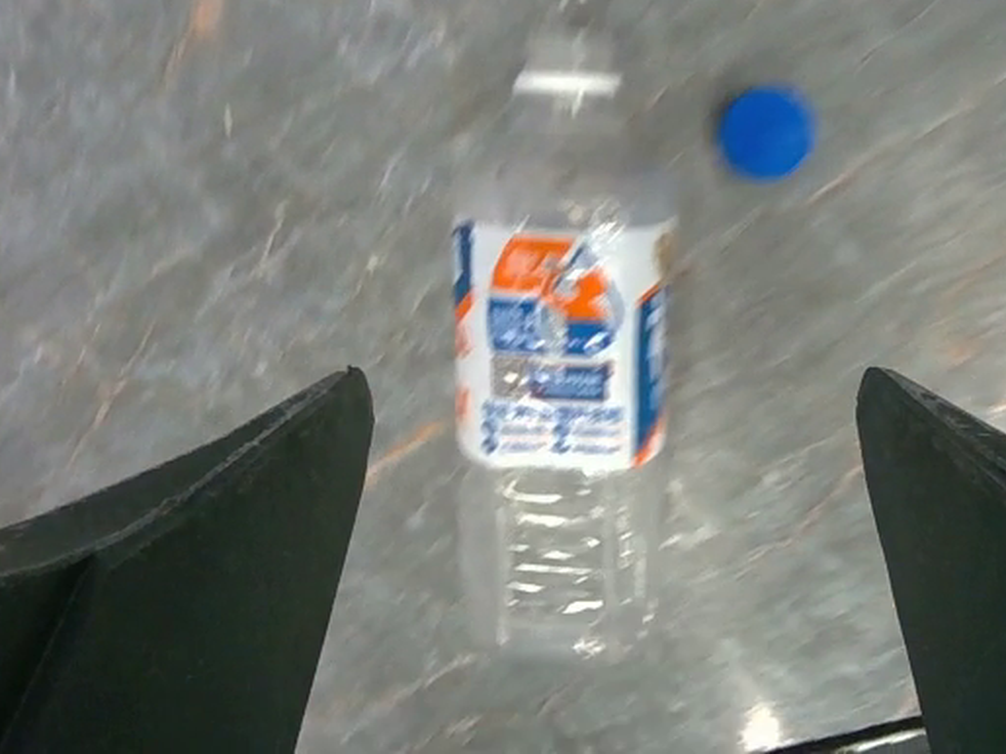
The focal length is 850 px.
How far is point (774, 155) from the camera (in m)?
0.270
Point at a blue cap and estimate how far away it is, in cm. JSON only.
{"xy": [764, 137], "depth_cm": 26.9}
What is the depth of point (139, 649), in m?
0.078
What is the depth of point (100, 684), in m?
0.072
